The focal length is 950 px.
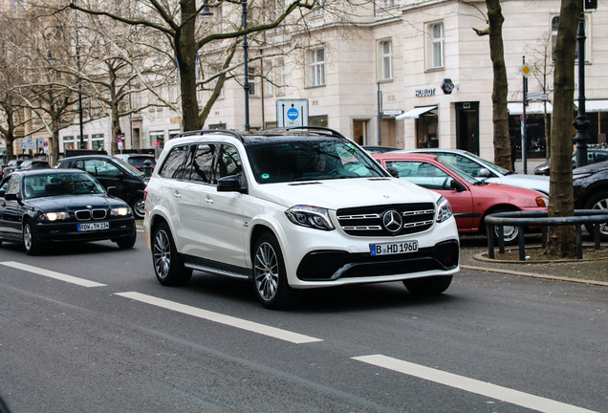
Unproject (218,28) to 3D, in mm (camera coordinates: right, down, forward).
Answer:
(-4822, -10047, 53500)

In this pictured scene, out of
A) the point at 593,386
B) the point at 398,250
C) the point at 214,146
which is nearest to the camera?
the point at 593,386

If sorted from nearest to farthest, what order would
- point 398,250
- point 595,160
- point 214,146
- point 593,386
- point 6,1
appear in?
1. point 593,386
2. point 398,250
3. point 214,146
4. point 595,160
5. point 6,1

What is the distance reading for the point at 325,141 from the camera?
10672mm

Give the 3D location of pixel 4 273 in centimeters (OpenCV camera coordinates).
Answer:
(-426, 96, 1351)

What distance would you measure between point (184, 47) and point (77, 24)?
74.4ft

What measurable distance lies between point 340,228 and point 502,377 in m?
3.03

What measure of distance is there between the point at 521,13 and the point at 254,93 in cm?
2230

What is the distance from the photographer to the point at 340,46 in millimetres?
51375

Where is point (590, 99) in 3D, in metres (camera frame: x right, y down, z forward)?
(13.04, -4.86, 43.25)

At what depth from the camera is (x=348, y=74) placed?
51.9 m

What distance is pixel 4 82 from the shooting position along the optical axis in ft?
173

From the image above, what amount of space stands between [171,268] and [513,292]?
4050 mm

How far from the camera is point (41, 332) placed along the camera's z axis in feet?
27.7

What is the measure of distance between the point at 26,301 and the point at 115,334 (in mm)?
2628

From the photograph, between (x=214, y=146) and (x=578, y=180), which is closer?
(x=214, y=146)

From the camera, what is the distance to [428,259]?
30.5ft

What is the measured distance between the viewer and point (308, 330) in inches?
323

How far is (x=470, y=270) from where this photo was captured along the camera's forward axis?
12.5 meters

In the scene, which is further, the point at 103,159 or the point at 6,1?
the point at 6,1

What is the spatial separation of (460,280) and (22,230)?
884 cm

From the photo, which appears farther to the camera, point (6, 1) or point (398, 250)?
point (6, 1)

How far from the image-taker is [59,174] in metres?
17.8
